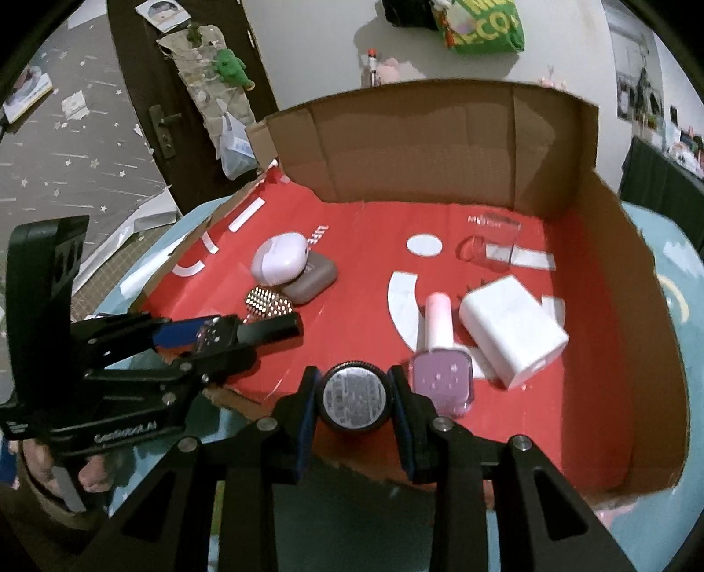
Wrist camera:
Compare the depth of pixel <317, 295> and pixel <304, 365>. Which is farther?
pixel <317, 295>
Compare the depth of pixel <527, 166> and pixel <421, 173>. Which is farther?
pixel <421, 173>
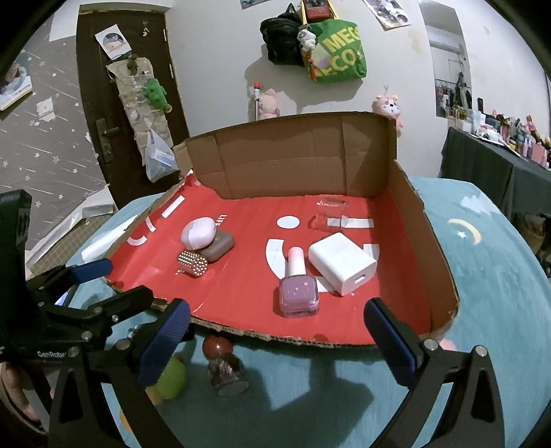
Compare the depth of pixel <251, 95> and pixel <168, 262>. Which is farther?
pixel <251, 95>
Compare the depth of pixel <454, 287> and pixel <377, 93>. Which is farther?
pixel <377, 93>
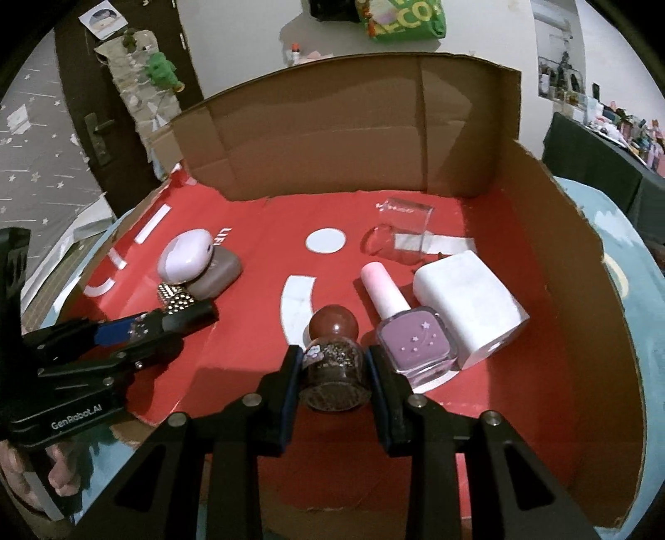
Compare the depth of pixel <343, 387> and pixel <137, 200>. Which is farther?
pixel <137, 200>
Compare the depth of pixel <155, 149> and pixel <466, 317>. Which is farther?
pixel <155, 149>
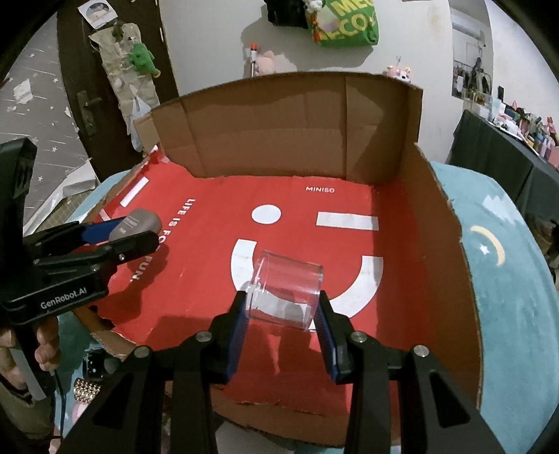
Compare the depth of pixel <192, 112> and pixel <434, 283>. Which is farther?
pixel <192, 112>
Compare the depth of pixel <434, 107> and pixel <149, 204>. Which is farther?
pixel <434, 107>
